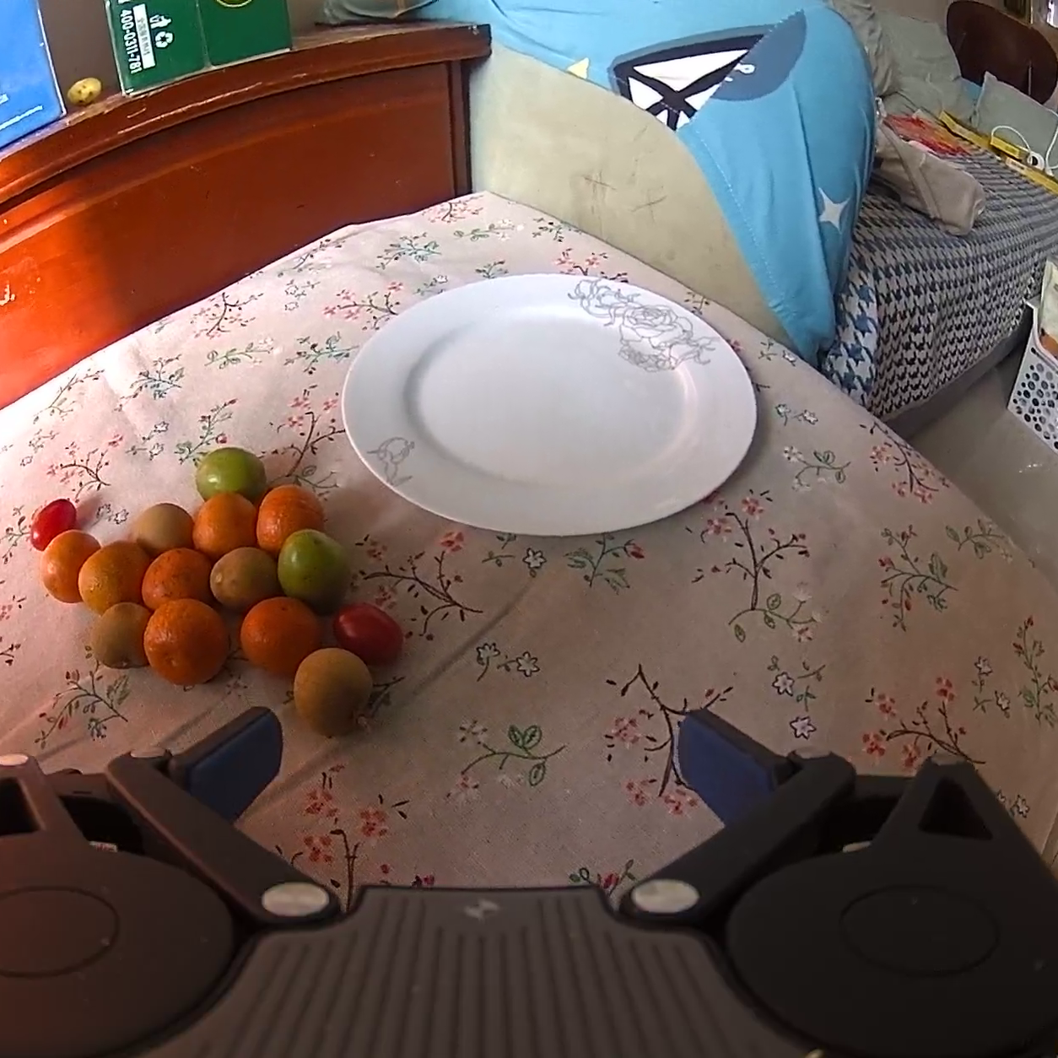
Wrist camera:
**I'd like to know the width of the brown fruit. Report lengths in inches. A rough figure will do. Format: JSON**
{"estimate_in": 1}

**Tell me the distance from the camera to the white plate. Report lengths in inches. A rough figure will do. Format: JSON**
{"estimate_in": 10}

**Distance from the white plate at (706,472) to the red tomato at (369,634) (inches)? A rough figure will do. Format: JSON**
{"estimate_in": 6}

